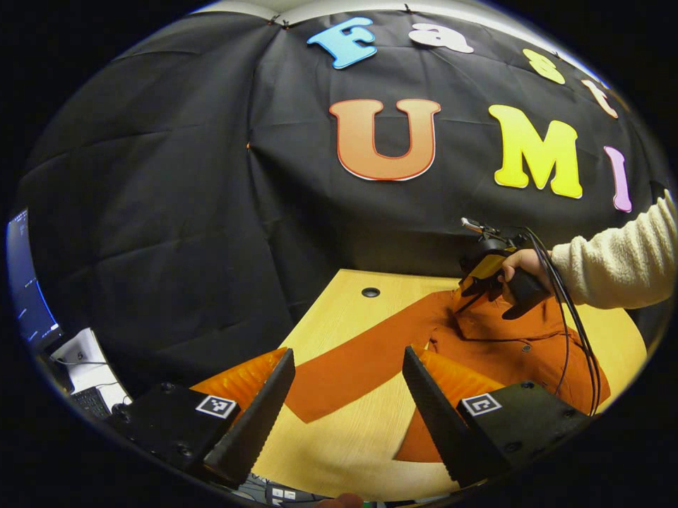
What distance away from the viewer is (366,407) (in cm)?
26.1

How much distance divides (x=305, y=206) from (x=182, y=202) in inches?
14.14

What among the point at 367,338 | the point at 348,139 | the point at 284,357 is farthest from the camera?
the point at 348,139

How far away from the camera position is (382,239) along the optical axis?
657 millimetres

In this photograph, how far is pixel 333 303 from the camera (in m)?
0.583

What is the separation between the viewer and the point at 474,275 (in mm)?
328

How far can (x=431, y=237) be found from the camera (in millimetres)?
595

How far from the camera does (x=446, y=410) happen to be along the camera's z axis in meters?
0.063

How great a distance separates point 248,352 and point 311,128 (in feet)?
2.873

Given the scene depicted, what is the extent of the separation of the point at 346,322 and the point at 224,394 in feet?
1.415

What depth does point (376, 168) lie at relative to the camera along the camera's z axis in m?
0.561

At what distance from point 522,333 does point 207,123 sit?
0.965 meters

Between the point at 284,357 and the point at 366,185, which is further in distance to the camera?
the point at 366,185

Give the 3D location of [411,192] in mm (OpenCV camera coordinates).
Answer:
(191, -189, 560)

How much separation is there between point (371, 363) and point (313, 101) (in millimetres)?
769

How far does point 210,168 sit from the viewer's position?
0.494 meters

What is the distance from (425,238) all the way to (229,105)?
729mm

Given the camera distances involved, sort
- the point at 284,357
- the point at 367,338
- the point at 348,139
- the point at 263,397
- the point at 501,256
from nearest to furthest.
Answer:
the point at 263,397
the point at 284,357
the point at 501,256
the point at 367,338
the point at 348,139

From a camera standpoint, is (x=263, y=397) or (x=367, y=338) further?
(x=367, y=338)

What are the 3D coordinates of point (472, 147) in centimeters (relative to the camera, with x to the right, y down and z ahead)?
(35.0, -32.9, 46.5)

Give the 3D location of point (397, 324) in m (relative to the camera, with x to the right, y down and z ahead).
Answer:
(0.126, 0.176, 0.460)

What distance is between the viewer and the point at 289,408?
0.265 m

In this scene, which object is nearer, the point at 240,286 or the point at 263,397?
the point at 263,397
